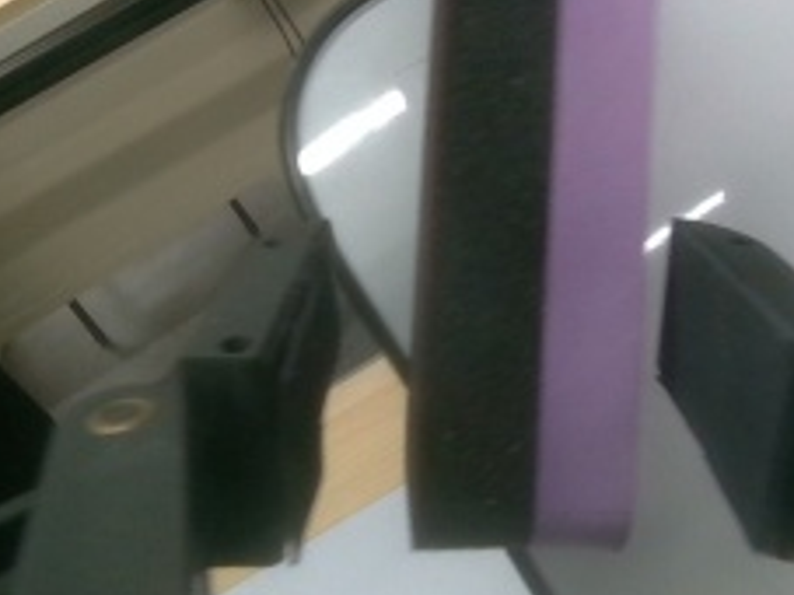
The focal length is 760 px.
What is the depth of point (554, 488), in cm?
10.7
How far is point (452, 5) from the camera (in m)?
0.09
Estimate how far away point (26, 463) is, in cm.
113.0
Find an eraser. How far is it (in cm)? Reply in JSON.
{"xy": [536, 162], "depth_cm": 10.6}
